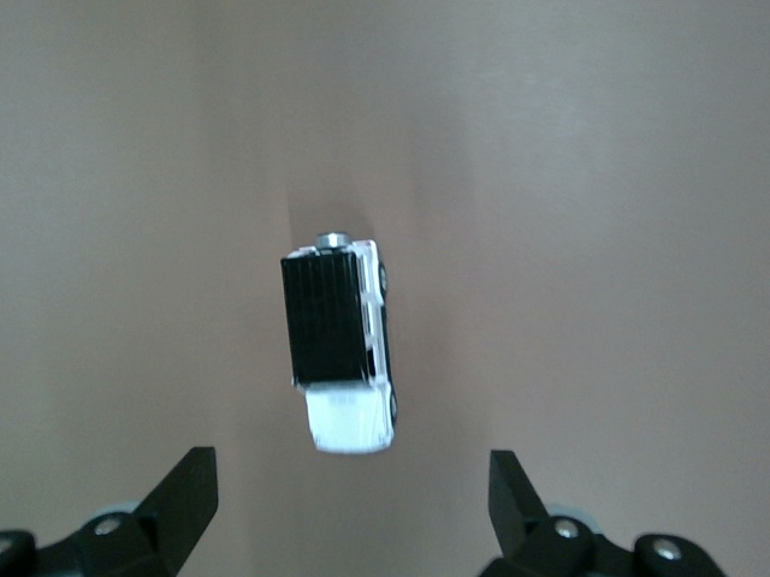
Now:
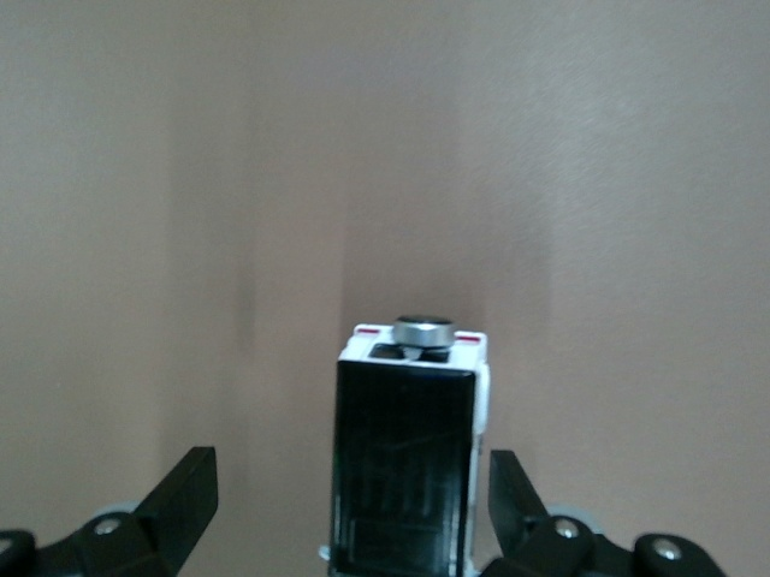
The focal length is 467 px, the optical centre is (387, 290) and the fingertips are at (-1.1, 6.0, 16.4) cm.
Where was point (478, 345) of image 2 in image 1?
[368, 247]
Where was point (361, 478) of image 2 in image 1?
[302, 323]
